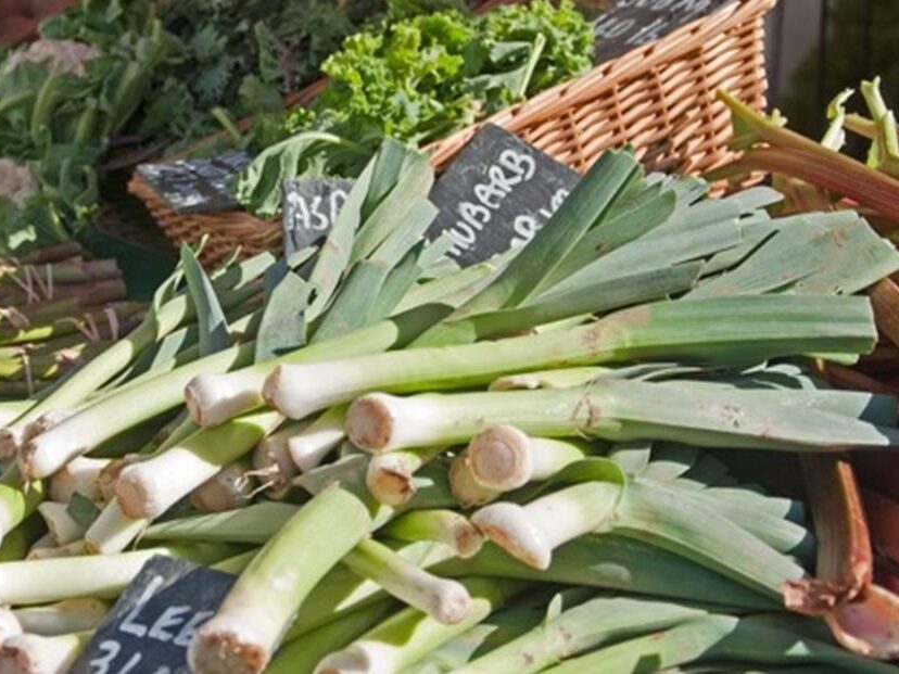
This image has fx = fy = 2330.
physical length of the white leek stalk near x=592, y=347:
0.290 m
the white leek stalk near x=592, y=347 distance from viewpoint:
1.115 m
